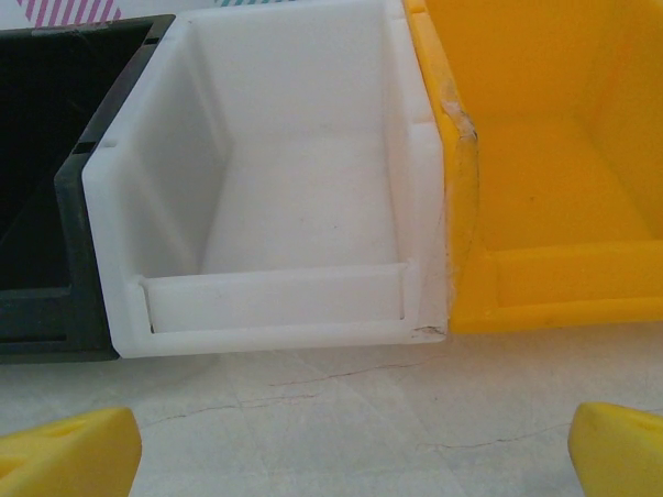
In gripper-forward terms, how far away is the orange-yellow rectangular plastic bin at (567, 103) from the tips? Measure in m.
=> 0.222
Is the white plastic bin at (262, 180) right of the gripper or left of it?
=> left
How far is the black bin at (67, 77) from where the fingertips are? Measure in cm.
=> 26.6
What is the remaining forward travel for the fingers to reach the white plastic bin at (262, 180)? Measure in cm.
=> 18.7
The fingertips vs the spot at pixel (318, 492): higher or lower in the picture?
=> higher
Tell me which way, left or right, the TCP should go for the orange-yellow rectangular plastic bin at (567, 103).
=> right
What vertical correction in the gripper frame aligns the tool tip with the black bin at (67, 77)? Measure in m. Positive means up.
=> 0.061
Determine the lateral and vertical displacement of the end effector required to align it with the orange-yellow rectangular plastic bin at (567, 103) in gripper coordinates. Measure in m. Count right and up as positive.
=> (0.138, 0.044)
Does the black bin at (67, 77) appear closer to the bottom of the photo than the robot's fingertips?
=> no
